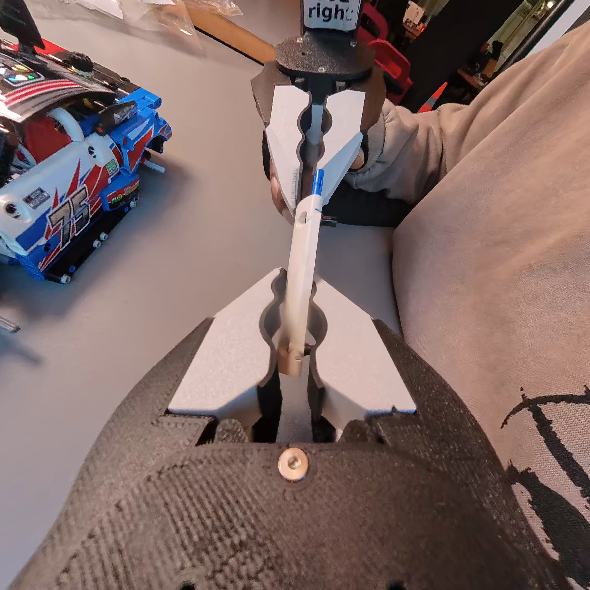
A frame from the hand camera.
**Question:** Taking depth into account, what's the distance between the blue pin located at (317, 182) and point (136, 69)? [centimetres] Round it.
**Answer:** 35 cm

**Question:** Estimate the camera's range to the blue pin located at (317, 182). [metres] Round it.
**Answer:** 0.14 m

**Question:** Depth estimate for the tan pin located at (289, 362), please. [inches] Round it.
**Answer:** 4 in

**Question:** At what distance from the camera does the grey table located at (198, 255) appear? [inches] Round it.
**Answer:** 8 in

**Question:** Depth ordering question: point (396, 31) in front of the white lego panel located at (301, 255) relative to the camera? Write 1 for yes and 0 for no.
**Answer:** 0

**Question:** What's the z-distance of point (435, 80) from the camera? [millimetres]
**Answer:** 876 mm

